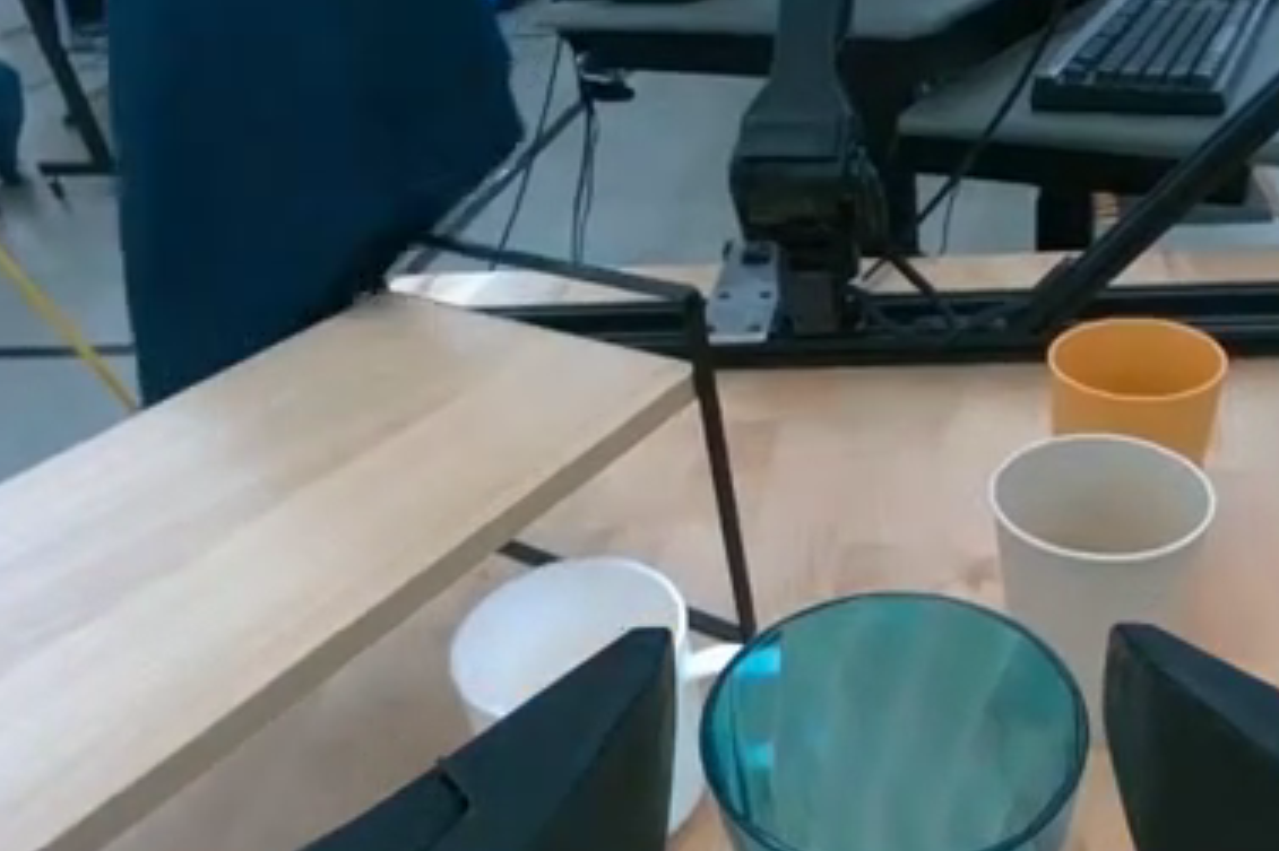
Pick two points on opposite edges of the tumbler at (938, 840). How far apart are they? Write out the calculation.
Actual size ~ 6.8 cm
Opposite edges: (734, 840), (1063, 840)
Size in the image = 1063 - 734 = 329 px
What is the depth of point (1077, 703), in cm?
25.2
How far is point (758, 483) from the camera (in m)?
0.643
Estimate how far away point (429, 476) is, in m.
0.383
